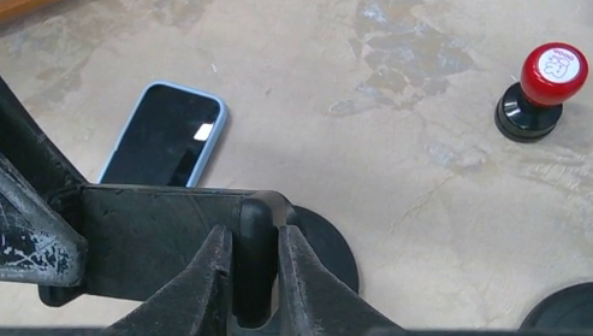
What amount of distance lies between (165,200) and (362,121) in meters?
0.27

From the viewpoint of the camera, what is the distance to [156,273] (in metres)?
0.15

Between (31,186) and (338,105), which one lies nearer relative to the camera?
(31,186)

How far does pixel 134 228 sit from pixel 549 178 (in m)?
0.31

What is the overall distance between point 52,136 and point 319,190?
235 mm

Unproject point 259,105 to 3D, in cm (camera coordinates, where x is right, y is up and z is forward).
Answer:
(-3.1, 5.0, 42.0)

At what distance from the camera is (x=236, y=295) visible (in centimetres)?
14.0

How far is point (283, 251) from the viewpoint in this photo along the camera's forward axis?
0.396 ft

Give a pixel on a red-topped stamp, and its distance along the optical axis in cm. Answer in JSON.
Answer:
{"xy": [547, 84], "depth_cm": 32.0}

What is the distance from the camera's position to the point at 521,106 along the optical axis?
0.37 metres

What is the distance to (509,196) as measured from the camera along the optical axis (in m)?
0.37

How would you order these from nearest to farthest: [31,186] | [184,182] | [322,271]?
[322,271] → [31,186] → [184,182]

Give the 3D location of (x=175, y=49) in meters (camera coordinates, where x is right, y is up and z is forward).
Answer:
(-0.106, 0.102, 0.449)

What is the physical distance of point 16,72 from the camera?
463 mm

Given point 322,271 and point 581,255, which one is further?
point 581,255

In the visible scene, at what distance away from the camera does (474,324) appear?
1.136ft

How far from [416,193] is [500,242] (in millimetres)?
65

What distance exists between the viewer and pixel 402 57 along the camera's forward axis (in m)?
0.42
